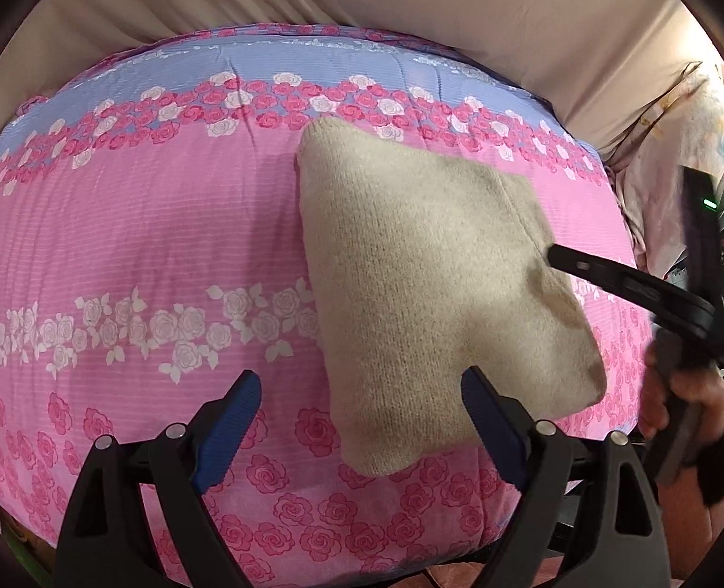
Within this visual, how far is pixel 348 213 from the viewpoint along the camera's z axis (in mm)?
178

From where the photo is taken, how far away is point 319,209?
192mm

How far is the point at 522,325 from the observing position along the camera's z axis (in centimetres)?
17.7

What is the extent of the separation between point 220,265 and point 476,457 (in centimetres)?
27.9

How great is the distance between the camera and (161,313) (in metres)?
0.188

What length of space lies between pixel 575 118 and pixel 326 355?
69.0cm

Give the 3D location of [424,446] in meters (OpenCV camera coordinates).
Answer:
(0.035, 0.085, 0.142)

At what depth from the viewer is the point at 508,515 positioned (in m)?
0.208

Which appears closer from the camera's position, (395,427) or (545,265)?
(395,427)

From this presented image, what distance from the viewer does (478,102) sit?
384mm

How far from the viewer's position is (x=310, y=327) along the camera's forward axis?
219mm

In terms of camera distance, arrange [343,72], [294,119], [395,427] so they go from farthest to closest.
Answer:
[343,72], [294,119], [395,427]

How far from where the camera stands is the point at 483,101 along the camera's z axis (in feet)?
1.270

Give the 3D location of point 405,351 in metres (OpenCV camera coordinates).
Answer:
(0.023, 0.031, 0.151)

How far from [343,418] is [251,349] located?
9.2cm

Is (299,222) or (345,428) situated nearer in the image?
(345,428)

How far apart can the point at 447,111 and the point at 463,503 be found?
1.605ft

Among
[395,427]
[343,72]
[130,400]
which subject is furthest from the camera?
[343,72]

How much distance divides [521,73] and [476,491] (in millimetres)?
706

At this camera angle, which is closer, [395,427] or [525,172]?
[395,427]

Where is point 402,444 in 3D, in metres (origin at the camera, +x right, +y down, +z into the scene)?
(0.022, 0.081, 0.140)

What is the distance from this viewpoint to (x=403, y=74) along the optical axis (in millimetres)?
352

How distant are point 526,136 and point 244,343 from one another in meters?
0.532
